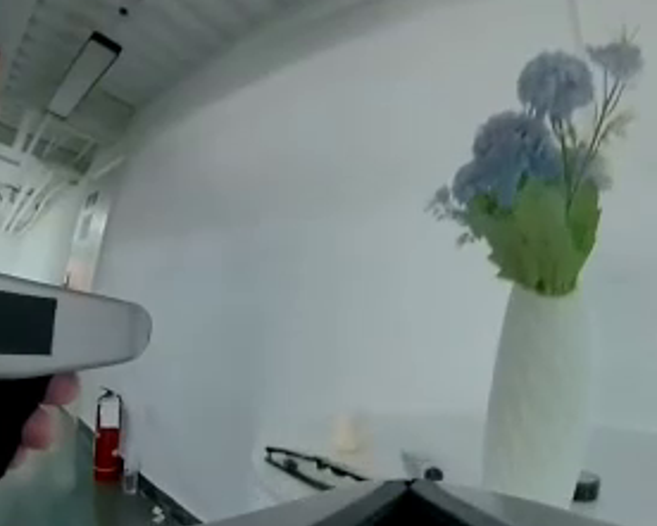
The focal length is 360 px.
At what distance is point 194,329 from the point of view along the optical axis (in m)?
1.501

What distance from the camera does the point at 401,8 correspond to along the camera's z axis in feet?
4.211

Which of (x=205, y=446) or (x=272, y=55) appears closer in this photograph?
(x=205, y=446)

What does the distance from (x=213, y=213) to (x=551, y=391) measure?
1617mm

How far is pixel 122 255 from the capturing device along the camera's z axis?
2261 mm

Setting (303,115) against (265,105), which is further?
(265,105)

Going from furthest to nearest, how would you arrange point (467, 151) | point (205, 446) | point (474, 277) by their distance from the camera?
point (205, 446)
point (467, 151)
point (474, 277)

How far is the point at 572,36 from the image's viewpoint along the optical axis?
0.804 meters

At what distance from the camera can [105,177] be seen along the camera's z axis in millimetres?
3095

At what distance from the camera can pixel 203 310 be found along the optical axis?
4.884ft

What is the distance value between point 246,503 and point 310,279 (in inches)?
31.39

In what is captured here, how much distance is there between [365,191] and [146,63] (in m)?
2.344

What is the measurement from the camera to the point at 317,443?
96.4 centimetres

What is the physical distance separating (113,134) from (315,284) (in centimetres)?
302.7

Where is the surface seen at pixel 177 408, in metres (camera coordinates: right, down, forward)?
(-0.665, 0.598, 1.460)

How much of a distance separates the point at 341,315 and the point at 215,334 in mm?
613

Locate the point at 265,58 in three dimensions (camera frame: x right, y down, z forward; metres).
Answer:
(-0.356, -1.059, 1.806)

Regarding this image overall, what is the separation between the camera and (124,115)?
310.9 centimetres

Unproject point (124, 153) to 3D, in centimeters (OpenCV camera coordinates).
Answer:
(-169.4, -91.0, 288.9)

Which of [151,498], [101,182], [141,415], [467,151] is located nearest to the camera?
[467,151]

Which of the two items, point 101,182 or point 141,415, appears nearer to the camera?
point 141,415

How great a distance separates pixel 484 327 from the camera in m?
0.758

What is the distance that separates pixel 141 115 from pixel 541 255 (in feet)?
11.348
